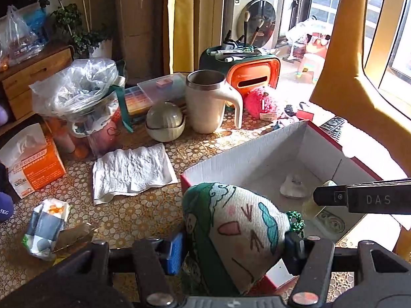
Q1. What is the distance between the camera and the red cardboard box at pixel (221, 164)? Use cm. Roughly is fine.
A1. approximately 40 cm

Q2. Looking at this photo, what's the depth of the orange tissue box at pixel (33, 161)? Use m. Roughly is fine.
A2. approximately 0.39 m

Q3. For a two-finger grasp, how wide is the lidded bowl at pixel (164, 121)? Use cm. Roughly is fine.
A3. approximately 9 cm

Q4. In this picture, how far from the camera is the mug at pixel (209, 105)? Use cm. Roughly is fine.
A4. approximately 53 cm

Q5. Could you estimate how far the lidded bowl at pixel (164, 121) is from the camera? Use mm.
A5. approximately 509 mm

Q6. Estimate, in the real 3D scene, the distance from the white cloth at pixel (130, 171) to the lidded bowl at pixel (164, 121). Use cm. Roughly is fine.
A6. approximately 13 cm

